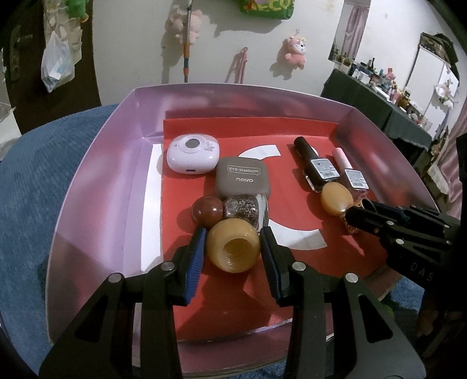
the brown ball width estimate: 0.023 m
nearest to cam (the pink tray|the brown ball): the pink tray
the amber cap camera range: 0.107 m
